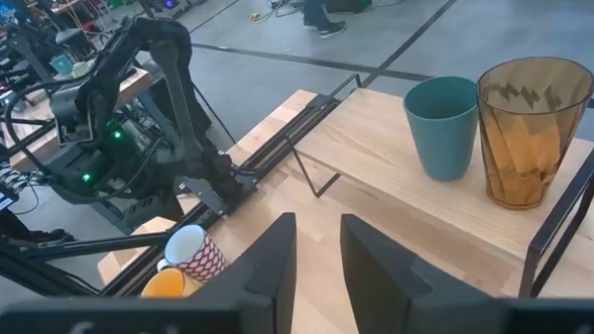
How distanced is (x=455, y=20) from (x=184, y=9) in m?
4.261

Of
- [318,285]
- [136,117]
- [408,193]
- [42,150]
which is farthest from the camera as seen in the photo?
[136,117]

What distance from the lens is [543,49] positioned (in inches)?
79.79

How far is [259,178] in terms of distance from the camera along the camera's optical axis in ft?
2.681

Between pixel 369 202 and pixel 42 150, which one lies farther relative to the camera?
pixel 42 150

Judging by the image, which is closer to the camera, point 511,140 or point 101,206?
point 511,140

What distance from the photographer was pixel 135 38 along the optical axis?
0.547 meters

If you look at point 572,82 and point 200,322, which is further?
point 572,82

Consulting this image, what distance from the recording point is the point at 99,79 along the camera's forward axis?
47.7 centimetres

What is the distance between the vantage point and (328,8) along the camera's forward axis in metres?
3.566

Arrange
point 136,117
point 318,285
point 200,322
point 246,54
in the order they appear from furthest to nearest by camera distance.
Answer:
point 246,54 > point 136,117 > point 318,285 > point 200,322

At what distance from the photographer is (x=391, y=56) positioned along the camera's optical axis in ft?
8.393

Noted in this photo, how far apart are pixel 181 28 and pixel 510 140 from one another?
0.577 m

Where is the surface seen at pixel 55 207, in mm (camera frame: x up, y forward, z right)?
(-301, 2406, -1794)

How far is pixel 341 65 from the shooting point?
272.1 cm

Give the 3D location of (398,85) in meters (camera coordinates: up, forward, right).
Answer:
(0.563, 2.268, 0.703)

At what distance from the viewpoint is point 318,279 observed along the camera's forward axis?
580mm

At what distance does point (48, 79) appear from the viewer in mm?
1614

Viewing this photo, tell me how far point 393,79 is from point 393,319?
2.442 metres

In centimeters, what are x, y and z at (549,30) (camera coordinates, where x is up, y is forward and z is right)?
(89.0, 214.3, 165.0)

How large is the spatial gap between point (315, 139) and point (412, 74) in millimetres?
1950

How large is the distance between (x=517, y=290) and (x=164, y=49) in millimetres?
693

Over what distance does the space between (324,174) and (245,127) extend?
1891mm
